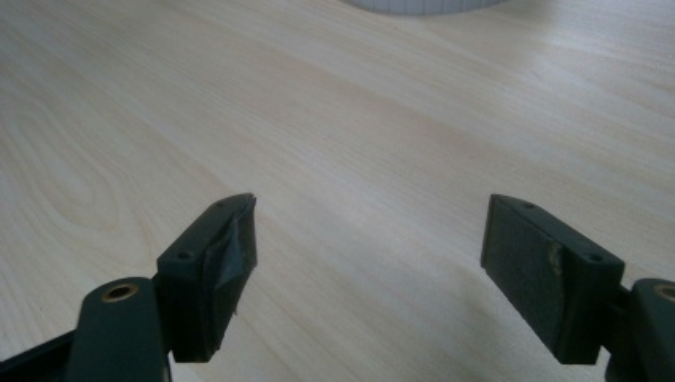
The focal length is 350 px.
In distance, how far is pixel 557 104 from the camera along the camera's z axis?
0.152m

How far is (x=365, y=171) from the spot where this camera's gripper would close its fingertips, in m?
0.043

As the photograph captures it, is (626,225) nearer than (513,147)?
Yes

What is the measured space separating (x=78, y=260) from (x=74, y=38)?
185mm

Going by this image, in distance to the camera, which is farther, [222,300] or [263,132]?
[263,132]

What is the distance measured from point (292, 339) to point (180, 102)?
145 millimetres

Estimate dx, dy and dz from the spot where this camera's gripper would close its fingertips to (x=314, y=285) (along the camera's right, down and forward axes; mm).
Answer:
(-17, 29, 19)

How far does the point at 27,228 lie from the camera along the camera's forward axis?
168 mm

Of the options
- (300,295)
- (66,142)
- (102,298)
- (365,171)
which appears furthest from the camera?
(66,142)

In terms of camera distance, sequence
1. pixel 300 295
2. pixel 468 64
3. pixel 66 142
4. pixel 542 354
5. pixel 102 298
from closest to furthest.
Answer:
pixel 102 298 < pixel 542 354 < pixel 300 295 < pixel 468 64 < pixel 66 142

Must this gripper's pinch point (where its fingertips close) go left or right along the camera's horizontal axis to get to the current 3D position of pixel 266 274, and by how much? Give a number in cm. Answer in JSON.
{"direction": "left", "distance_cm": 3.7}

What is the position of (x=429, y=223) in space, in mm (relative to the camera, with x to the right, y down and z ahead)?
(36, 13, 136)

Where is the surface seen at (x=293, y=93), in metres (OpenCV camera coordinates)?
(-0.023, -0.052, 0.183)

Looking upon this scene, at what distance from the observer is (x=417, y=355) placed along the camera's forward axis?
0.114 m

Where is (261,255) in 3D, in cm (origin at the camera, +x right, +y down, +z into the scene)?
(-3.0, 2.6, 14.1)

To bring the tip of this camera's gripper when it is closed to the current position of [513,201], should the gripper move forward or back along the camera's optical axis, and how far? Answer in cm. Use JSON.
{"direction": "back", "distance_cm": 2.3}

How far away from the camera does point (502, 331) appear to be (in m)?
0.113

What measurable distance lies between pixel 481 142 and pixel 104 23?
275 mm

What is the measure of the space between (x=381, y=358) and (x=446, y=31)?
166 millimetres

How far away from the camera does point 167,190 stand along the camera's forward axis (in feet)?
0.542

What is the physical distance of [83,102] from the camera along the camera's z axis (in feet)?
0.689

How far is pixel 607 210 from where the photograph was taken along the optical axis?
127 mm

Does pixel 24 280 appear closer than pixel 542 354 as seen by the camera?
No

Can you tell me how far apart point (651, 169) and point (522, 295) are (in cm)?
9.6

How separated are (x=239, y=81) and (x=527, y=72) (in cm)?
14.9

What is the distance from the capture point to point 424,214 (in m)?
0.138

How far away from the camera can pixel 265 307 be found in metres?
0.130
